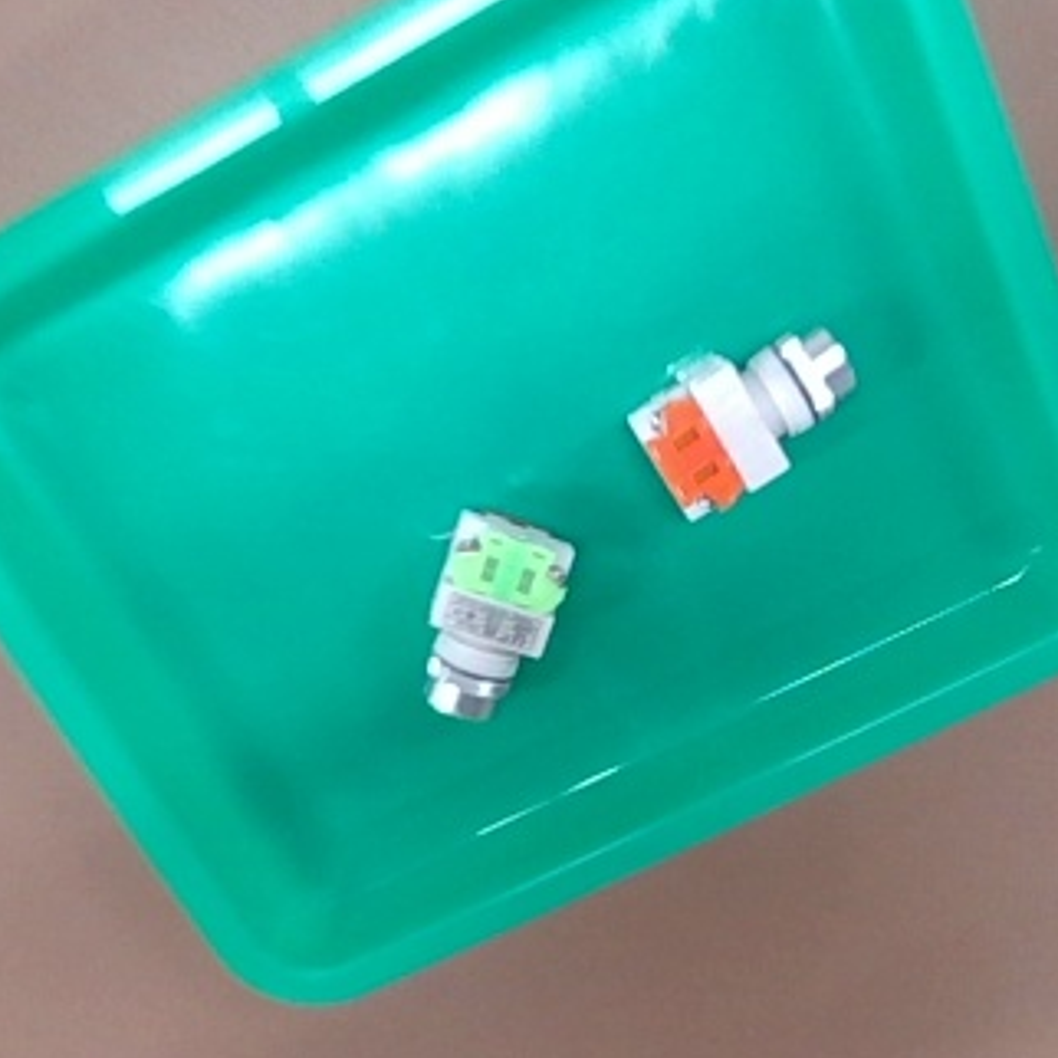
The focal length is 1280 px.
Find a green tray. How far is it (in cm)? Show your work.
Position in the image: (188, 422)
Edge pixels: (20, 669), (1026, 189)
Apparent span = sqrt((1026 - 20)**2 + (669 - 189)**2) = 1115 px
Physical span ~ 32.8 cm
Distance = focal length * physical span / apparent span = 1280 * 32.8 / 1115 = 37.7 cm
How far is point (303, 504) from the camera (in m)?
0.41
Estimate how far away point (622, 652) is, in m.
0.43
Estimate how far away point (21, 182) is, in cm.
37.1
